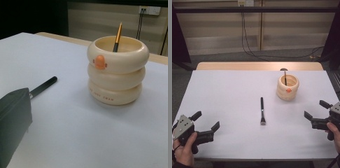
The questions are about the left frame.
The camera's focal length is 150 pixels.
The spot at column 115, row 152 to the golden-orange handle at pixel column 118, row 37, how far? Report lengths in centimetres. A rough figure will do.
~19 cm.

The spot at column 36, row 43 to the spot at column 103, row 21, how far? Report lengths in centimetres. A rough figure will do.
~116 cm.

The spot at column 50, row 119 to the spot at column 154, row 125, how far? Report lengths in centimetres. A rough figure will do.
~17 cm.

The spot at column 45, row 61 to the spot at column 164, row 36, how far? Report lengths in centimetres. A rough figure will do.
~126 cm.

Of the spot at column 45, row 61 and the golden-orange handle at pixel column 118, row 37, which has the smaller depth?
The golden-orange handle at pixel column 118, row 37.

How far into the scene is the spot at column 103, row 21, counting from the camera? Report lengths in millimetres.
~1535 mm.

